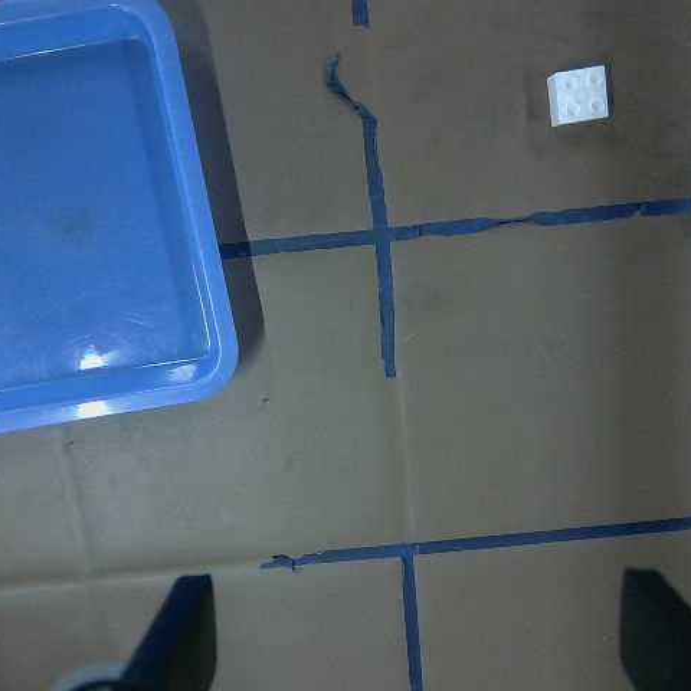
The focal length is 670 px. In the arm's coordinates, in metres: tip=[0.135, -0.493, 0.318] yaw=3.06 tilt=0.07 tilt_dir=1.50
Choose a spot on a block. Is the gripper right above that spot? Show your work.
Block: pixel (577, 92)
Where the gripper would land: (382, 355)
Offset right in the image ≈ 0.126 m
Offset up in the image ≈ 0.173 m
Image right, in the arm's axes = (cos(yaw), sin(yaw)) = (cos(3.06), sin(3.06)) = (-0.997, 0.082)
Image up, in the arm's axes = (-sin(yaw), cos(yaw)) = (-0.082, -0.997)
Move = offset right · image right + offset up · image up = 0.126 · (-0.997, 0.082) + 0.173 · (-0.082, -0.997) = (-0.140, -0.162) m
New position = tip + move = (0.135, -0.493) + (-0.140, -0.162) = (-0.005, -0.655) m
Distance to move = √((-0.140)² + (-0.162)²) = 0.214 m
Lined up (within 0.02 m)? 0.214 ≥ 0.02, so no
